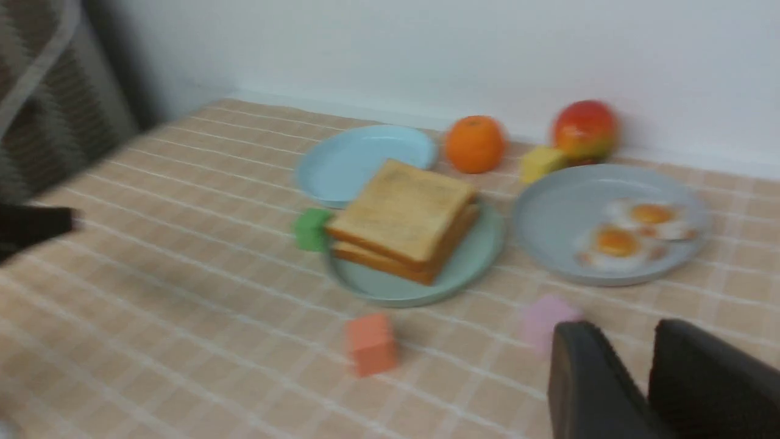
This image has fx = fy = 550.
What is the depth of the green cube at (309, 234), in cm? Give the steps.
Real span ≈ 4.8 cm
Endpoints: (307, 250), (315, 208)
Span in pixels = √((315 - 307)² + (250 - 208)²) = 43 px
Depth = focal length · real span / span in pixels = 550 · 4.8 / 43 = 61.4 cm
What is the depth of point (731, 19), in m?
0.553
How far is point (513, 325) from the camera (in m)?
0.491
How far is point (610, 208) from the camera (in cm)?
57.9
